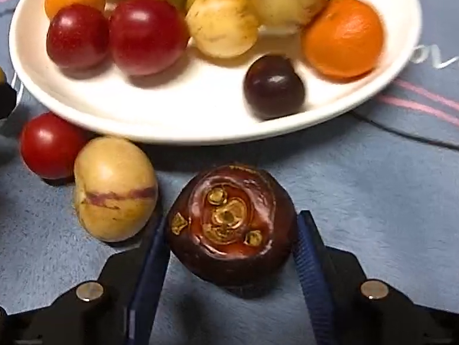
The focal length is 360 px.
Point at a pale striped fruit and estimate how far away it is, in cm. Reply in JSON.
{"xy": [115, 187], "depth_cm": 11.9}
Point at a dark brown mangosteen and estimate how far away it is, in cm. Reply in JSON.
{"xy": [231, 223], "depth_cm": 10.6}
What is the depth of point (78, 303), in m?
0.069
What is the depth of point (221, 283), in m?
0.103
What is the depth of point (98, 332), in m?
0.065
